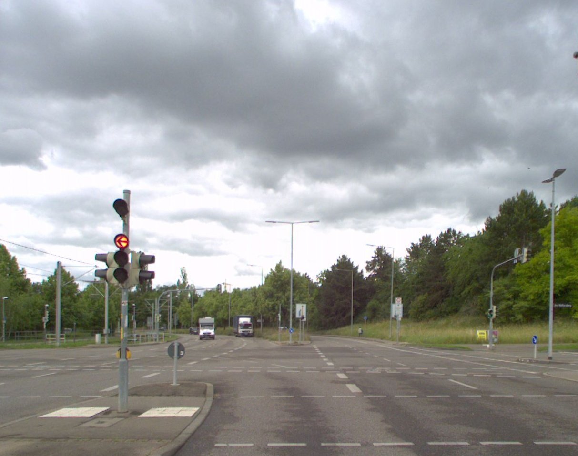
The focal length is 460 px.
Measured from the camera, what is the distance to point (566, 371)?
45.5ft

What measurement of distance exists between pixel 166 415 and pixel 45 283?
2812 inches

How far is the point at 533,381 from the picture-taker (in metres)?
12.1

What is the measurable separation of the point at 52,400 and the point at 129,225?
14.6 feet

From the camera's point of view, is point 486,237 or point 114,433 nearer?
point 114,433

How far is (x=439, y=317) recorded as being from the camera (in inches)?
2577

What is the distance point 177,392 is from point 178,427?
11.9ft

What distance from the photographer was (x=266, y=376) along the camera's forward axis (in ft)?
44.3

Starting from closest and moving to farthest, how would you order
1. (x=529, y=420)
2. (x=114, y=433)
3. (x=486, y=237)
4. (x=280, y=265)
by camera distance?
(x=114, y=433) → (x=529, y=420) → (x=486, y=237) → (x=280, y=265)

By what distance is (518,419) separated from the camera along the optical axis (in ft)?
22.6

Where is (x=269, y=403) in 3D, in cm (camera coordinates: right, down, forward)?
(-39, 345, 877)

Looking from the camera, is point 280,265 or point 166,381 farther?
point 280,265

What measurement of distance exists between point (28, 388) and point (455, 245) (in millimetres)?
65371

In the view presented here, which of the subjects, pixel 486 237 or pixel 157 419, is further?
pixel 486 237

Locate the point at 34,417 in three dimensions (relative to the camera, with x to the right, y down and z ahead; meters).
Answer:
(-4.33, 3.16, 7.45)

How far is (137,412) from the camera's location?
7.82 meters

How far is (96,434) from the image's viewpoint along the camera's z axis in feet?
19.9

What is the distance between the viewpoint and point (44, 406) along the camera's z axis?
28.3ft

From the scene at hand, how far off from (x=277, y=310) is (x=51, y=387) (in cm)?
4920

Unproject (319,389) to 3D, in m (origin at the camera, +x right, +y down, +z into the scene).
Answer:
(0.71, 3.80, 10.49)

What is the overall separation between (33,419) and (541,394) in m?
9.99

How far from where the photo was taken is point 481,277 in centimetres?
6421

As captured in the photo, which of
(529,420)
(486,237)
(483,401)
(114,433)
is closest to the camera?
(114,433)
